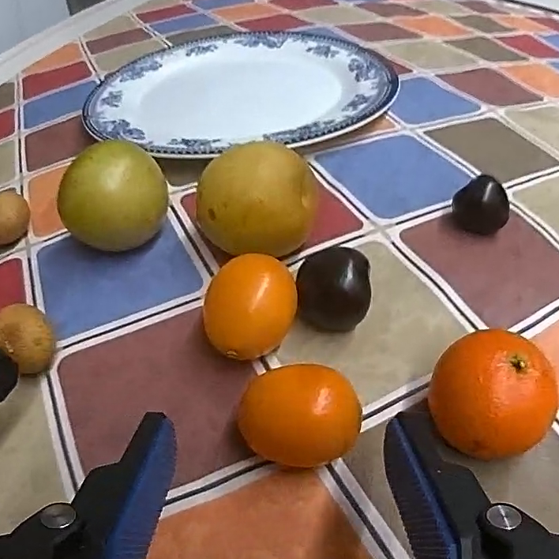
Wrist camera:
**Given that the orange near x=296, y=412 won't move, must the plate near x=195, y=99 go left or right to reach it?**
right

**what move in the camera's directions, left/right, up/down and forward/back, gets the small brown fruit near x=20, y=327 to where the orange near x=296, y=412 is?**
right by 9.7 centimeters; down by 2.0 centimeters; back by 2.8 centimeters

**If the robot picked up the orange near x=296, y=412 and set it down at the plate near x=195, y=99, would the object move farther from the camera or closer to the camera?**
farther

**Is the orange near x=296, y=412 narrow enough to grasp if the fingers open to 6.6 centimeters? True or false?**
true

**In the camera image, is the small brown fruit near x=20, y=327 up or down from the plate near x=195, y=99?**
down

